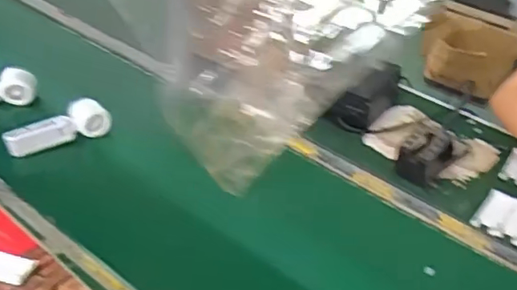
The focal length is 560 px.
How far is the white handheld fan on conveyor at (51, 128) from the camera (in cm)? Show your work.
Opposite edges: (2, 140), (109, 112)
Actual size ~ 19.8 cm
Apparent size = sqrt((109 - 2)**2 + (140 - 112)**2) = 111 px
Depth = focal length * actual size / apparent size = 560 * 19.8 / 111 = 99.9 cm
